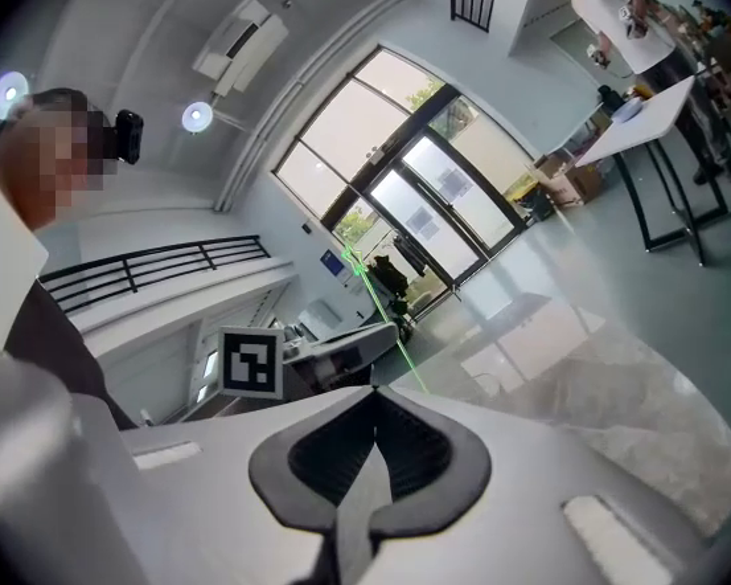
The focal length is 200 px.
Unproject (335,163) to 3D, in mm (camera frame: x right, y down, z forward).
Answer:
(-583, -2379, 3297)

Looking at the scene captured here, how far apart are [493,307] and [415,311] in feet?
6.02

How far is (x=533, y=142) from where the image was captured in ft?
6.37

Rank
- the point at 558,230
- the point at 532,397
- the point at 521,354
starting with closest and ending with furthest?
the point at 532,397
the point at 521,354
the point at 558,230

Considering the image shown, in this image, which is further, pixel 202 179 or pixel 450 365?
pixel 202 179

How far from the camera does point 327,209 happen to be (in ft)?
11.57

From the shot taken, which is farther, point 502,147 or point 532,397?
point 502,147

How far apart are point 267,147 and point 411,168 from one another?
2849 millimetres

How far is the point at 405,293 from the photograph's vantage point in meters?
3.13

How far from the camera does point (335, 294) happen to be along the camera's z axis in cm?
372.5

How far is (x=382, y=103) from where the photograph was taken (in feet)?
8.94

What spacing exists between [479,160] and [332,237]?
283.0 centimetres

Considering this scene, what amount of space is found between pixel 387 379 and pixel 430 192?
296.7cm

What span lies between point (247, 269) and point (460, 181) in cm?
369.0

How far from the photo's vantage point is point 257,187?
11.891ft

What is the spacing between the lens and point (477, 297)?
2.36 meters

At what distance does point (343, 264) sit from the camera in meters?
3.50

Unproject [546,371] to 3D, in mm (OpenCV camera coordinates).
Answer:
(305, 136, 253)

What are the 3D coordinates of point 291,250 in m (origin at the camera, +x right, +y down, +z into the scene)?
(-1.455, -0.811, 3.762)

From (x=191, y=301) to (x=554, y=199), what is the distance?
198.96 inches

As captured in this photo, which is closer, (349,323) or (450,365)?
(450,365)

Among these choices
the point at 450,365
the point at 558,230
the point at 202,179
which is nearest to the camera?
the point at 450,365

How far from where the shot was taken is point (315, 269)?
3714 millimetres
